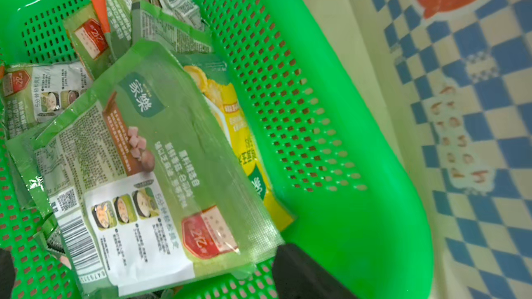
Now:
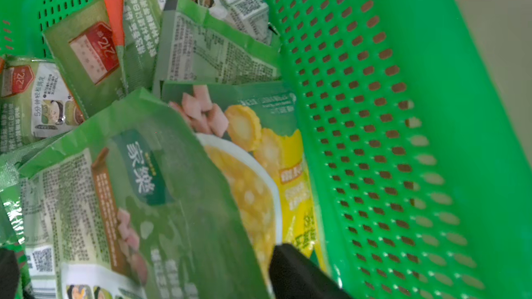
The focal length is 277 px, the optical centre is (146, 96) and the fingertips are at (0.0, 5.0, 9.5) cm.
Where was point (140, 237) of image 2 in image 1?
[146, 138]
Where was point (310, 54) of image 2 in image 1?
[234, 39]
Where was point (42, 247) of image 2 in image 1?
[65, 190]
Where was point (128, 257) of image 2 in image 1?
[139, 157]
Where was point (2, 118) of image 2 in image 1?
[8, 112]
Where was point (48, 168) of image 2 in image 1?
[63, 130]
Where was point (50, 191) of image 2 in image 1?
[67, 146]
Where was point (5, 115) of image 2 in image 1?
[10, 110]
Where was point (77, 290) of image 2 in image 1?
[100, 208]
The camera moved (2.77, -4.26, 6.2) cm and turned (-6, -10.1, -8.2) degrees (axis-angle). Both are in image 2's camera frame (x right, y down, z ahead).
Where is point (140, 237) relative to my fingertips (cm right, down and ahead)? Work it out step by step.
In image 1: (146, 138)
Lens distortion: small
With the camera's turn undone = (146, 138) rotated by (6, 10.1, 8.2) degrees = (191, 112)
Shift in y = 112 − 237 = -125 px
Pixels from centre = 112 − 96 = 16 px
Depth = (focal length × move down − pixels from centre × move ahead) / shift = (277 × (-4.26) − 16 × 6.2) / (-125) = (-1180.02 − 99.2) / (-125) = -1279.22 / (-125) = 10.2 cm
Right of the camera ≈ -0.2 cm
Down from the camera ≈ 4.8 cm
Offset = (right, down, depth) − fingertips = (-0.2, 4.8, 10.2) − (0.0, 5.0, 9.5) = (-0.2, -0.2, 0.7) cm
Between the fingers? maybe
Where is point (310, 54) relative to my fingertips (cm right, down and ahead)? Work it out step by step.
In image 1: (234, 39)
Lens distortion: small, but non-square pixels can throw off triangulation
Depth by eye ≈ 16.5 cm
Right of the camera ≈ 9.8 cm
Down from the camera ≈ -2.3 cm
Offset = (right, down, depth) − fingertips = (9.8, -2.3, 16.5) − (0.0, 5.0, 9.5) = (9.8, -7.3, 7.0) cm
Between the fingers? no
